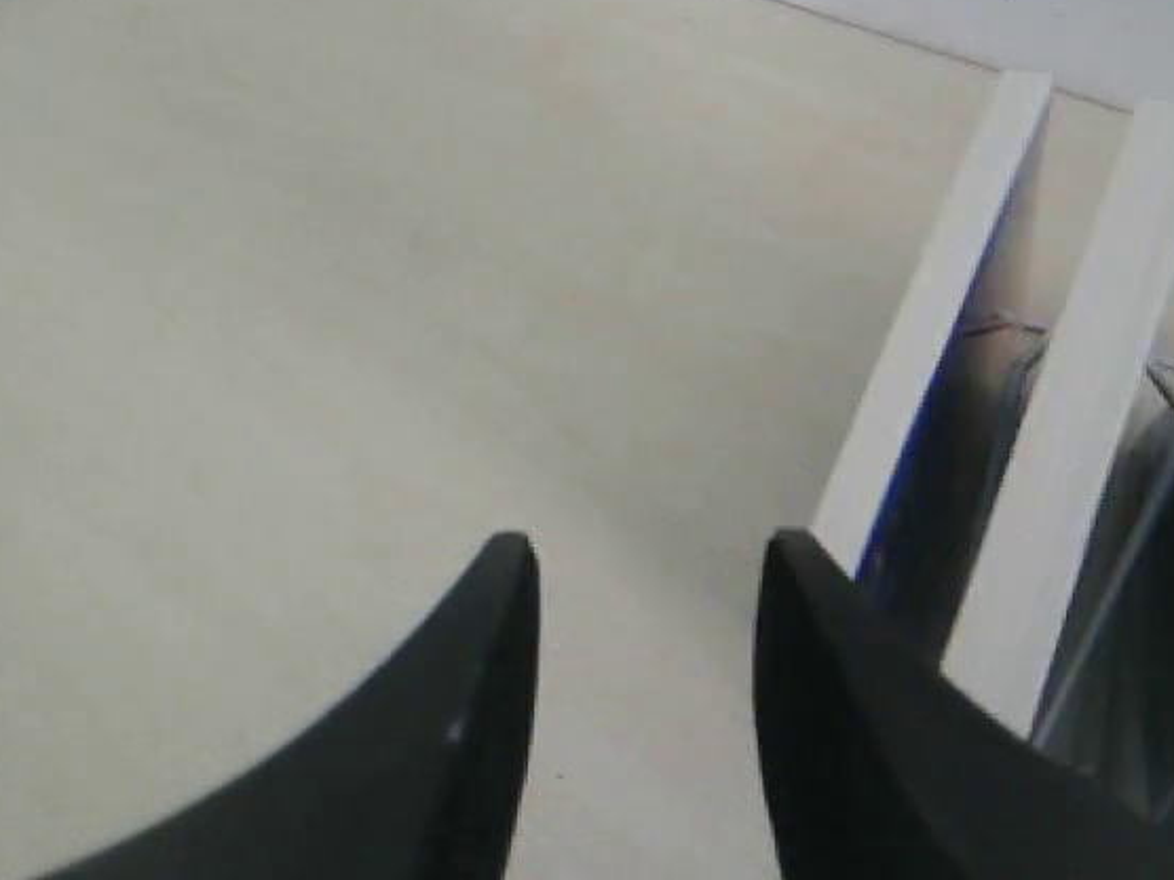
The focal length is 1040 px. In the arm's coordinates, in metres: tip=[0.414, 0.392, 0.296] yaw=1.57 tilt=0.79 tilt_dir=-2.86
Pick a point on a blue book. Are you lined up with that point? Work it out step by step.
Blue book: at (936, 353)
Where the gripper would land if lowered straight down: (851, 722)
Offset right in the picture ≈ 0.037 m
Offset up in the picture ≈ 0.064 m
Picture right, in the arm's axes = (cos(yaw), sin(yaw)) = (cos(1.57), sin(1.57)) = (0.001, 1.000)
Picture up, in the arm's axes = (-sin(yaw), cos(yaw)) = (-1.000, 0.001)
Move = offset right × picture right + offset up × picture up = 0.037 × (0.001, 1.000) + 0.064 × (-1.000, 0.001) = (-0.064, 0.037) m
Goal = tip + move = (0.414, 0.392) + (-0.064, 0.037) = (0.350, 0.429) m
Length of the move = √((-0.064)² + 0.037²) = 0.074 m
Lined up (within 0.02 m)? 0.074 ≥ 0.02, so no
